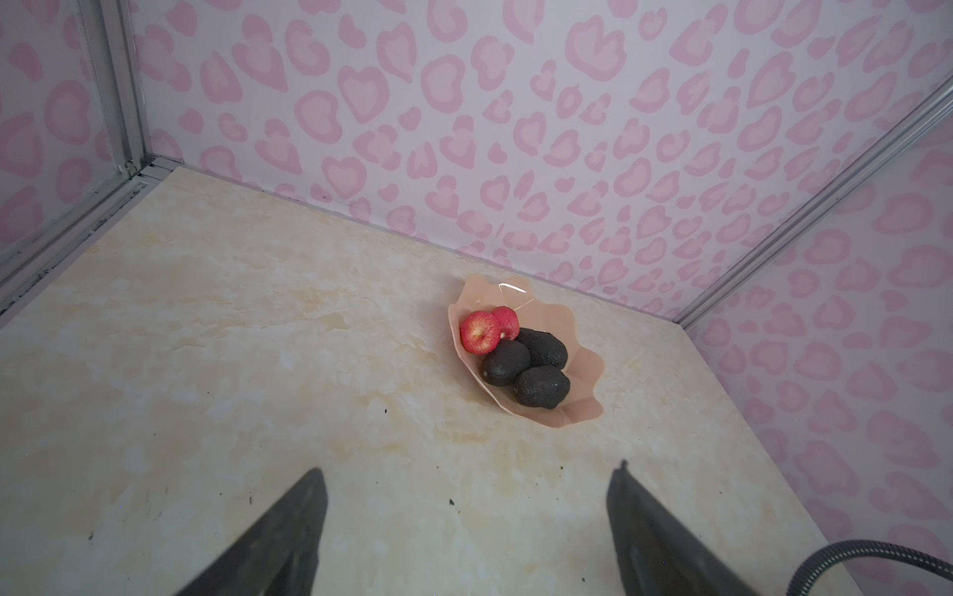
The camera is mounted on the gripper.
Prompt: How far laterally do the gripper fingers have to travel to be aligned with the red fruit at (478, 328)? Use meters. Answer in JSON. Count right as positive.
Response: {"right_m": 0.022}

Prompt: how far from the fruit bowl at (481, 296) are the gripper tips right now
Use meters. Answer in JSON.
Response: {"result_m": 0.440}

Prompt: If we only count the gripper's forward direction, how far is the red fruit at (478, 328) from the fingertips? Use meters. Answer in JSON.
Response: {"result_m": 0.323}

